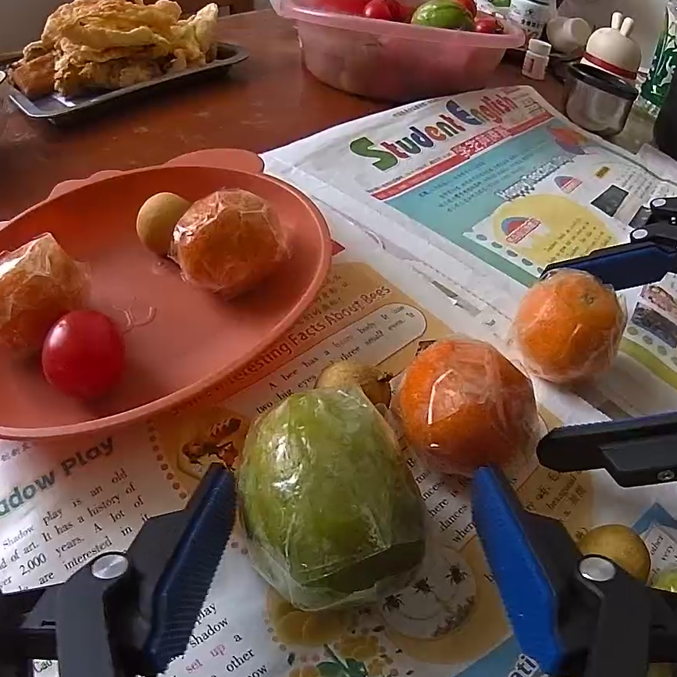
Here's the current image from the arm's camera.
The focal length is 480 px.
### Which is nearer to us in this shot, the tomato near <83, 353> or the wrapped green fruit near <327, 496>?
It's the wrapped green fruit.

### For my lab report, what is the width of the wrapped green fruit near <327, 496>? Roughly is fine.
Somewhere near 39 mm.

